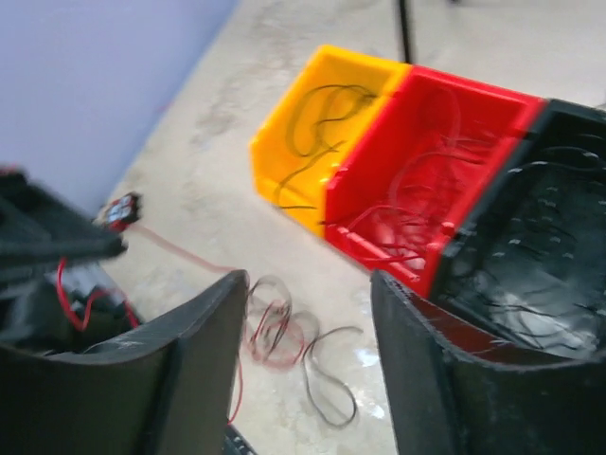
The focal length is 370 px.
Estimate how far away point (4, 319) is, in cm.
39.0
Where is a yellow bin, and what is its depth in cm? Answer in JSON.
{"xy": [323, 116], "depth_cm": 44.5}
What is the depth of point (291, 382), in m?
0.37
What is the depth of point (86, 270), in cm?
61.3
